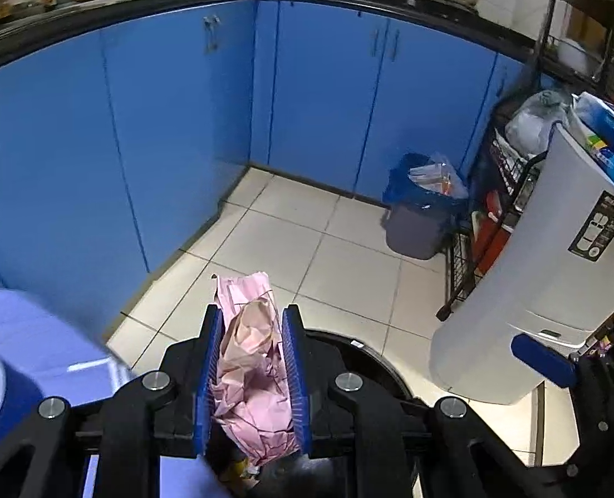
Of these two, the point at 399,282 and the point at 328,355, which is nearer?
the point at 328,355

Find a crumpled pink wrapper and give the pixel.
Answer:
(253, 379)

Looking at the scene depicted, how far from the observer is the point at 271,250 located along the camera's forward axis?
44.90 inches

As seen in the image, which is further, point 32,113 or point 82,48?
point 82,48

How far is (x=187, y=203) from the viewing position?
38.76 inches

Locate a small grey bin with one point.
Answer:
[420,224]

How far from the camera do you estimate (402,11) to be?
2.797 ft

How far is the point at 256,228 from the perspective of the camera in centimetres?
121.0

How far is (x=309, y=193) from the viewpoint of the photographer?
1402 mm

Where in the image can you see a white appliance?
(559,268)

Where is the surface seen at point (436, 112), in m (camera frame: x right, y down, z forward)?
(0.457, -0.453, 1.049)

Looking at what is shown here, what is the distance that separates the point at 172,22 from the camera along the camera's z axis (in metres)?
0.602

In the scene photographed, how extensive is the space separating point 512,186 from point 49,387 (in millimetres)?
945

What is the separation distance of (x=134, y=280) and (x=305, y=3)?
102.4 cm

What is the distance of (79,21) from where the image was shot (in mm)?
387

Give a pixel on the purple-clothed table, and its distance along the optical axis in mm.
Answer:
(42, 324), 209 mm

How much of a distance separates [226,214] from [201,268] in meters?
0.275

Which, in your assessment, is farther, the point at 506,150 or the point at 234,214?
the point at 234,214

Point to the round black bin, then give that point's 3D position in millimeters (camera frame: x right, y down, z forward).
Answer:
(369, 363), at (65, 113, 325)

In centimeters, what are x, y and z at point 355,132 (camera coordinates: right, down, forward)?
(18.6, -42.3, 120.0)

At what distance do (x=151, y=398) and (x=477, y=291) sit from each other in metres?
0.862

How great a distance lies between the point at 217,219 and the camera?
1.211 metres
